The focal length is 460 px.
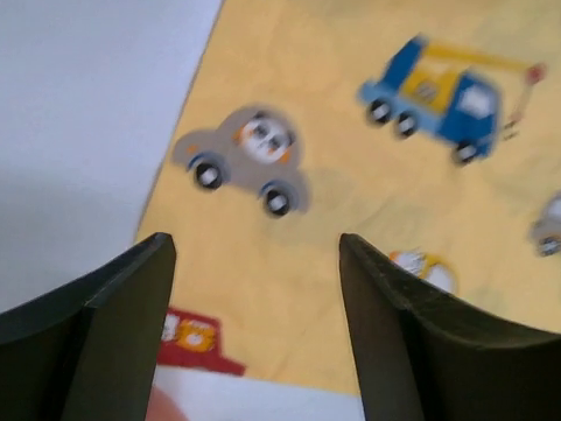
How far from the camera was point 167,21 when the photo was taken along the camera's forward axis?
0.778 feet

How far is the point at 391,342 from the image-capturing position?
8.6 centimetres

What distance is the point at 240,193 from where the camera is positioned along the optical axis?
275mm

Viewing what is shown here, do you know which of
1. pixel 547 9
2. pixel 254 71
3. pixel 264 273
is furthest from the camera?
pixel 547 9

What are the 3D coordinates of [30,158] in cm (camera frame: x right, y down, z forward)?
(-12.9, -2.7, 23.1)

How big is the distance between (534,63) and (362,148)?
0.488ft

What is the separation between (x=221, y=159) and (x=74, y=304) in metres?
0.185

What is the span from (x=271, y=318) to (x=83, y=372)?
0.230 metres

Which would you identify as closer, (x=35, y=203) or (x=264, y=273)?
(x=35, y=203)

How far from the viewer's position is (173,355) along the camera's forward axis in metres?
0.286

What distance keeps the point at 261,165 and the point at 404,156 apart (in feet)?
0.328

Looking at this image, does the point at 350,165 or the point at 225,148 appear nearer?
the point at 225,148

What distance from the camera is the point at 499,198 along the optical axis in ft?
1.128

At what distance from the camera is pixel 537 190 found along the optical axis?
0.355m

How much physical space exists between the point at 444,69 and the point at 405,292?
0.816 ft

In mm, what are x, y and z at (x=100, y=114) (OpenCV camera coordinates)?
(-95, -51, 238)

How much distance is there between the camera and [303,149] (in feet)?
0.924

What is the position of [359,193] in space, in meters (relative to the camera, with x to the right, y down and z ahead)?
(0.052, -0.012, 0.302)

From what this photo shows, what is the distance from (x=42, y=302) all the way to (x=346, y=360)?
277 mm

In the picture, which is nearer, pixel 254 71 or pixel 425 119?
pixel 254 71

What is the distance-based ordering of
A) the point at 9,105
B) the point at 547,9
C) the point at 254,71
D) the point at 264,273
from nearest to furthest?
the point at 9,105, the point at 254,71, the point at 264,273, the point at 547,9

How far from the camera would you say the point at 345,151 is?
0.291 metres

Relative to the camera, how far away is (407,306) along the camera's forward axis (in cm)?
8.6
